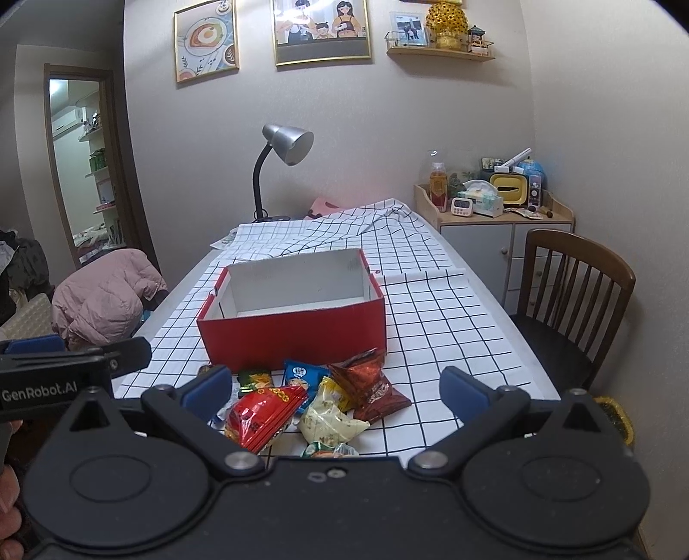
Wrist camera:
Question: Ranking the snacks located at x=298, y=399 and point x=487, y=245 by distance from the camera, which comes out farther?
Answer: point x=487, y=245

Question: Ranking point x=257, y=278 and point x=468, y=127 by distance from the camera, which comes out farther?
Answer: point x=468, y=127

Question: Ranking point x=304, y=286 and point x=548, y=73 by distance from the camera, which comes out farther?
Answer: point x=548, y=73

Question: Please tell me the depth of point x=244, y=93 as seen from the camera. Use centimeters. Digits only.
Answer: 109.9

Question: Depth reading at point x=224, y=72 in centimeters? Digits only.
Answer: 104.6

